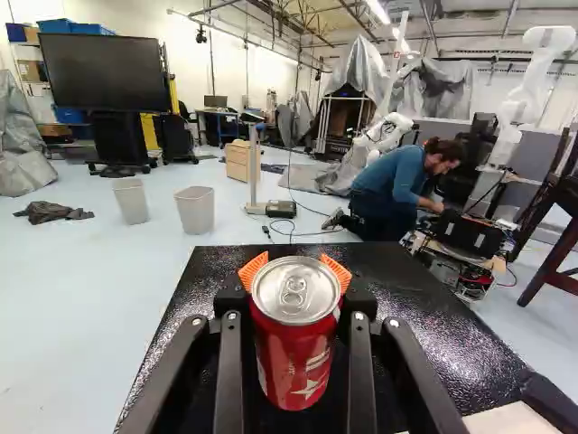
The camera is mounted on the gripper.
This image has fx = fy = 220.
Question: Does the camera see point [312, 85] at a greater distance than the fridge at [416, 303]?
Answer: yes

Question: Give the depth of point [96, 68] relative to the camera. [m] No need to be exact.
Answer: roughly 2.7 m

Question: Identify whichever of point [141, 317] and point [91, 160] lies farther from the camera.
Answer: point [91, 160]

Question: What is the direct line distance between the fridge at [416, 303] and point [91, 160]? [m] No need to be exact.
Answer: roughly 4.7 m

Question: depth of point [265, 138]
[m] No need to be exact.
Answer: roughly 7.3 m

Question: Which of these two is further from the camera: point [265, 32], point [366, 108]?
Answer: point [265, 32]

